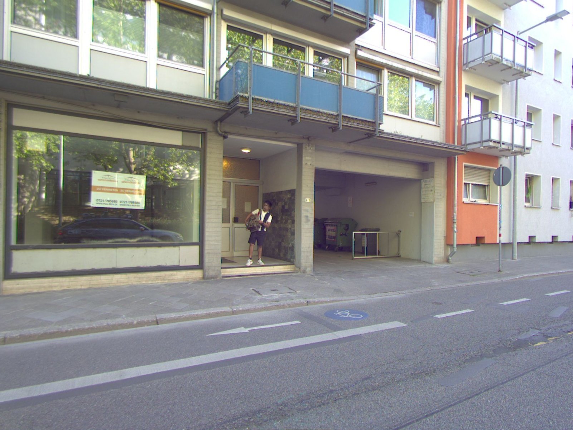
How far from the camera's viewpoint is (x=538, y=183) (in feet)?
48.8

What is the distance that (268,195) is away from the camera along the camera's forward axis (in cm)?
1119

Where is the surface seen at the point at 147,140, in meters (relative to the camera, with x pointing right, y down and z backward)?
(-3.00, -1.54, -7.76)

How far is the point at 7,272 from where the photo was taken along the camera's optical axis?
6.64 m

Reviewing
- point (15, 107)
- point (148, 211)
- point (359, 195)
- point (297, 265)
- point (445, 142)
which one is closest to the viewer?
point (15, 107)

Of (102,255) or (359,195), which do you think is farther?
(359,195)

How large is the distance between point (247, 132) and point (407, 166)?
6.21 m

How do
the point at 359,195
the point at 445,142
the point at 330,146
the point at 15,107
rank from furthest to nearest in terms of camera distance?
the point at 359,195 > the point at 445,142 > the point at 330,146 > the point at 15,107

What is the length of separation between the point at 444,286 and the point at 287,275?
3.78 meters

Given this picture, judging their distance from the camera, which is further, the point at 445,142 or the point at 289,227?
the point at 445,142

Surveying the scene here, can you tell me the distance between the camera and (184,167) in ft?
30.8

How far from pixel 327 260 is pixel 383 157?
378 cm

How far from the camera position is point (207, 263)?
819cm

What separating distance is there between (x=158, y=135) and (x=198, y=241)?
241 centimetres

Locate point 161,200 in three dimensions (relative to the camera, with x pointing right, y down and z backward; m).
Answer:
(-4.52, -0.49, -13.00)

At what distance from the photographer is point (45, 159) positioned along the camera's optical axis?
11.3 m

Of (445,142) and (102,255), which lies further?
(445,142)

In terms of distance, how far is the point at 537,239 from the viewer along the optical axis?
15203 mm

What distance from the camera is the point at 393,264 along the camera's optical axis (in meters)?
11.0

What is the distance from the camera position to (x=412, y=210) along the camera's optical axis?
12886 millimetres

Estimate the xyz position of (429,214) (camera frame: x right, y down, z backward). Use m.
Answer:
(4.94, -0.01, -11.99)

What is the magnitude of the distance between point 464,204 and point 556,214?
6.66m

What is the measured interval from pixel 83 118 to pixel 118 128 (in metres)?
0.62
